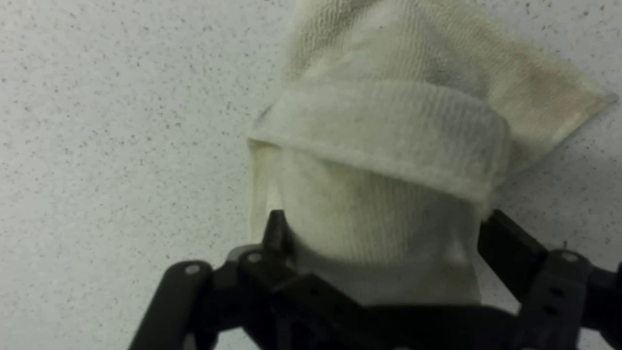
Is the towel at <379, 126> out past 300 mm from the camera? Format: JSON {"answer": false}
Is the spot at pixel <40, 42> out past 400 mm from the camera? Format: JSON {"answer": false}
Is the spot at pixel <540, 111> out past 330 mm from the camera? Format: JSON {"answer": false}
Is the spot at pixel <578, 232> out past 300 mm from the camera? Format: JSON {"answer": false}
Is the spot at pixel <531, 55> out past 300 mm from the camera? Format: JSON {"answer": false}
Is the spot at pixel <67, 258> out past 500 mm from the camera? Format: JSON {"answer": false}
